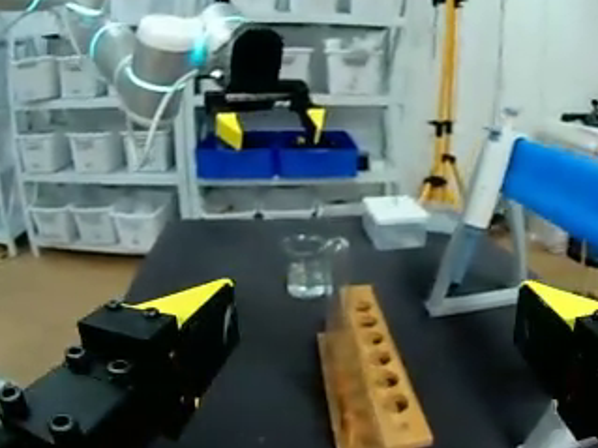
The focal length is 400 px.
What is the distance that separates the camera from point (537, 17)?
7.215 ft

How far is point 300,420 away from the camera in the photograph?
1.249 feet

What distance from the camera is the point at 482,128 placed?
97.25 inches

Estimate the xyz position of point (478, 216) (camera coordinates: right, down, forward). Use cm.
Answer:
(20.5, -0.4, 42.2)

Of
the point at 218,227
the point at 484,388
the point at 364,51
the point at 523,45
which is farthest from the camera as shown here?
the point at 523,45

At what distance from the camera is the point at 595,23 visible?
2201 millimetres

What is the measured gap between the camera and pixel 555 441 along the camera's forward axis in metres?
0.28

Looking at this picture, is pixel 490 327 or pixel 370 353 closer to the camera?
pixel 370 353

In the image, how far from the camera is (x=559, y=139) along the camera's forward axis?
2020mm

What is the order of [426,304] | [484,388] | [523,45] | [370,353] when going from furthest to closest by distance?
1. [523,45]
2. [426,304]
3. [484,388]
4. [370,353]

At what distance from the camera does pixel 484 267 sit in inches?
25.61

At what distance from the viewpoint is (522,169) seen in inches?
15.02

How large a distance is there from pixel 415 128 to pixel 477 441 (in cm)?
239.5

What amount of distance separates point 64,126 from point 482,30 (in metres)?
2.99

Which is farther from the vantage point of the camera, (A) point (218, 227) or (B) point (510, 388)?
(A) point (218, 227)

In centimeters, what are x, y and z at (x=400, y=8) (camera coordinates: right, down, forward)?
(51.9, -115.5, 185.1)

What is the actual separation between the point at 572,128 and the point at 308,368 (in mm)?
2292

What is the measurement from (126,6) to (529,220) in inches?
113.95

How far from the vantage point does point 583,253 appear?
1361mm

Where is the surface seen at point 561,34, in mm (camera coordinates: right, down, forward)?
(1953, -1382, 2242)

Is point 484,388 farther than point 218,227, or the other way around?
point 218,227

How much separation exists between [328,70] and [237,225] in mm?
1290

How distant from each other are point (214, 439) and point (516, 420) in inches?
11.96
